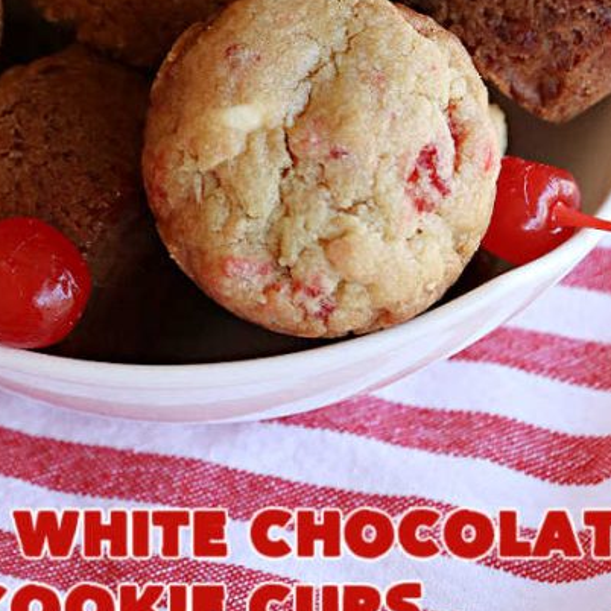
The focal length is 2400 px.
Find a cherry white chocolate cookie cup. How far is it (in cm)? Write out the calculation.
Location: (321, 157)
Opposite edges: (193, 26), (446, 291)
Apparent span = sqrt((446 - 193)**2 + (291 - 26)**2) = 366 px
True span ~ 6.1 cm
Depth = focal length * true span / apparent span = 2400 * 6.1 / 366 = 40.0 cm
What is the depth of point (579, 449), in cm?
45.1
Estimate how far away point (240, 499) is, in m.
0.443
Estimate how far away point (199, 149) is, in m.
0.401
